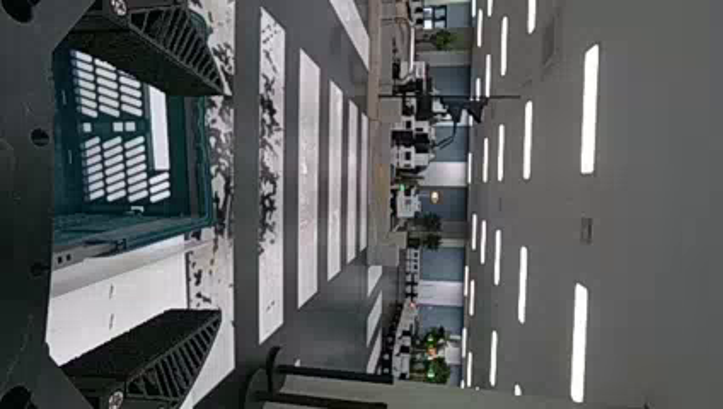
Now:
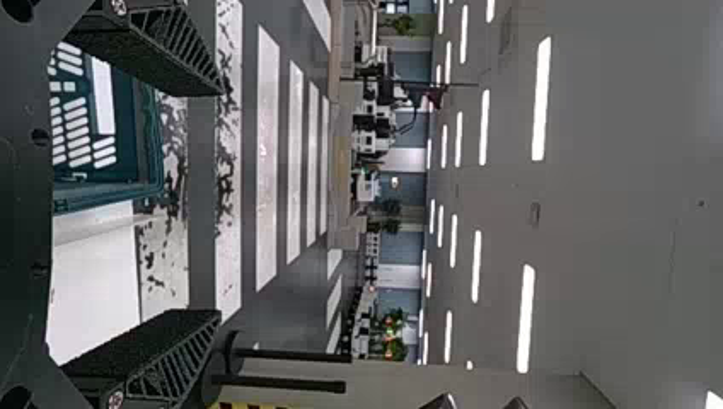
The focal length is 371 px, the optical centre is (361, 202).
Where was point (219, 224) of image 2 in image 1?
[262, 241]
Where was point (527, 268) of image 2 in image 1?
[579, 287]
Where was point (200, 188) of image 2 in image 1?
[245, 206]
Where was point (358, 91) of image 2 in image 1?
[397, 107]
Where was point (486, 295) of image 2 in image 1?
[533, 315]
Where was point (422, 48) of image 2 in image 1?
[460, 62]
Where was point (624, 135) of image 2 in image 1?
[687, 145]
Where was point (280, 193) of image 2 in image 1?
[321, 210]
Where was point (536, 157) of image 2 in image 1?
[585, 170]
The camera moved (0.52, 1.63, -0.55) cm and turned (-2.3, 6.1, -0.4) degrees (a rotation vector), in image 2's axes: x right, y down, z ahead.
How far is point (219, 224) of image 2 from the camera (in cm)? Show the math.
Match in image 1: (262, 241)
Lens distortion: small
With the camera's turn undone = (262, 241) rotated by (2.3, -6.1, 0.4) degrees = (218, 226)
Shift in y = 226 - 224 = 2 px, too small to triangulate
Estimated depth ≈ 243.6 cm
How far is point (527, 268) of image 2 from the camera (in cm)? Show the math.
Match in image 1: (579, 287)
Lens distortion: small
With the camera's turn undone = (579, 287) rotated by (2.3, -6.1, 0.4) degrees = (527, 269)
Shift in y = 269 - 268 = 1 px, too small to triangulate
Estimated depth ≈ 404.9 cm
